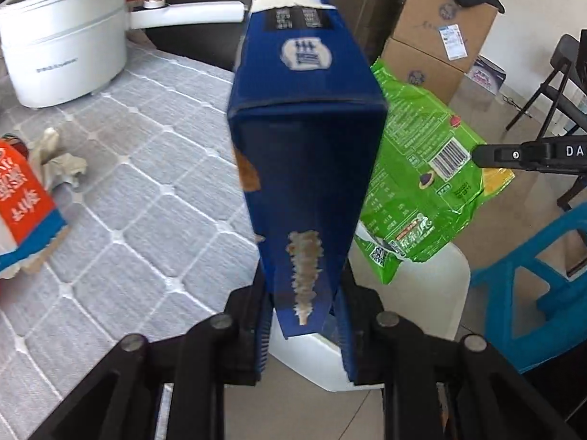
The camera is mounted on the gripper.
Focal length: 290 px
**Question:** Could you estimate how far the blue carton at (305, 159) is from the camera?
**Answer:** 5.5 centimeters.

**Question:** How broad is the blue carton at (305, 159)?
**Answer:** 2.8 centimeters.

